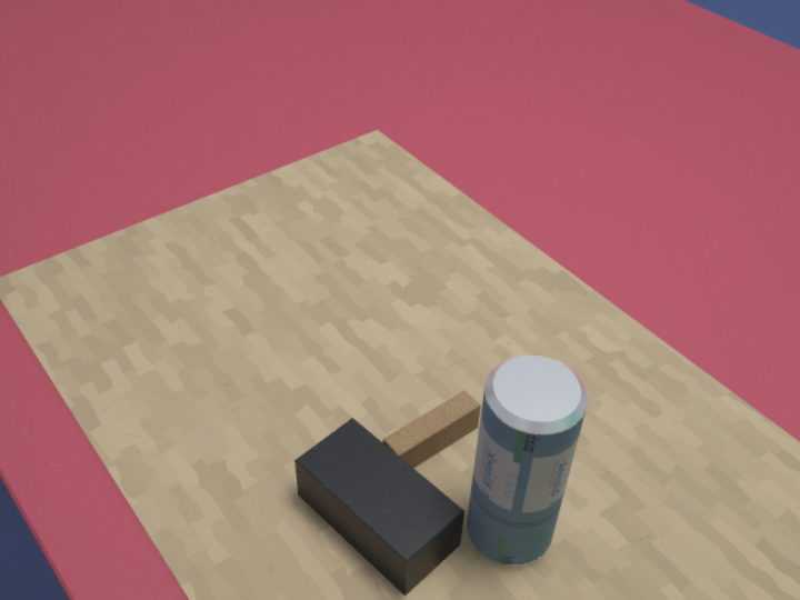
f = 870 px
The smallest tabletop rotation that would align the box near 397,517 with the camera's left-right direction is 45°.
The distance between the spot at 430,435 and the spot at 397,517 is 7.4 centimeters.
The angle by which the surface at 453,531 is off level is 90°.
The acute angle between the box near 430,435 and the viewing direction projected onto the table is 51°.
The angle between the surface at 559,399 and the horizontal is 0°.
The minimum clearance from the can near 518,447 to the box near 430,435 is 4.5 centimeters.
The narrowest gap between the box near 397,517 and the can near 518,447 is 0.6 centimeters.
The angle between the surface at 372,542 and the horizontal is 90°.
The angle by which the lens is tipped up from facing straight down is 47°.
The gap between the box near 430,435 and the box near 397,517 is 0.7 centimeters.
